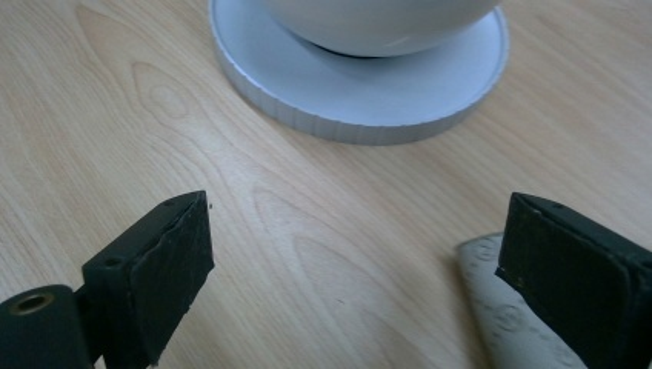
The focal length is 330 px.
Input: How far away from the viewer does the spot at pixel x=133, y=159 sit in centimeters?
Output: 14.8 centimeters.
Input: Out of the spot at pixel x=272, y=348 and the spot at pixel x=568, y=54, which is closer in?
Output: The spot at pixel x=272, y=348.
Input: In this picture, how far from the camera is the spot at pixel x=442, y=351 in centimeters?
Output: 12.5 centimeters.
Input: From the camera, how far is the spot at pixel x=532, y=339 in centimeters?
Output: 10.7 centimeters.
